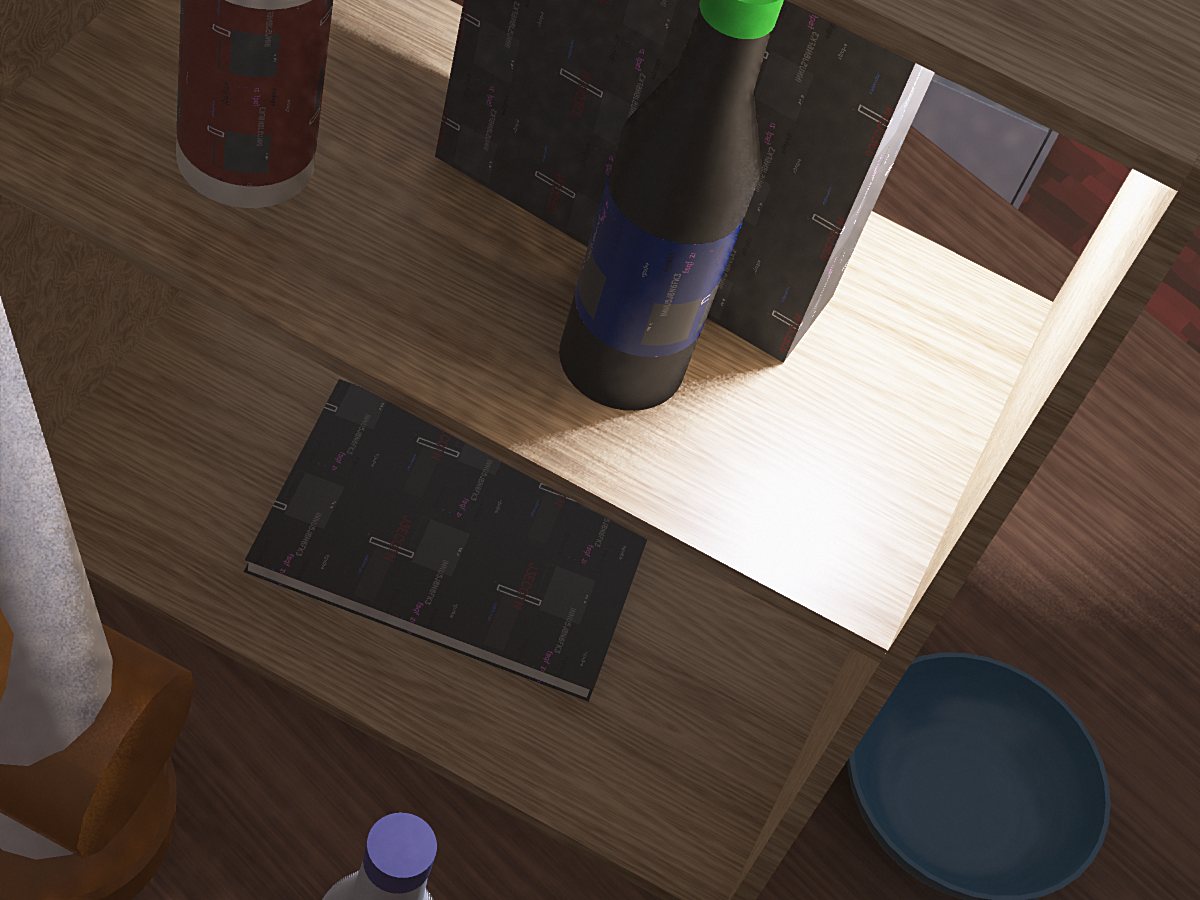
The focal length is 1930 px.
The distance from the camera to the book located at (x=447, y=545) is 116.6 cm.
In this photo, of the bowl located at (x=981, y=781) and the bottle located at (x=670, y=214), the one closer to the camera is the bottle.
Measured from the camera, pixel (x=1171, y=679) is 124.7 cm away.
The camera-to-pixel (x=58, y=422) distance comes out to 117.2 cm.
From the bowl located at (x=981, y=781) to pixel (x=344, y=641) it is 39.3 cm.
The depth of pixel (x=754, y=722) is 115.3 cm.
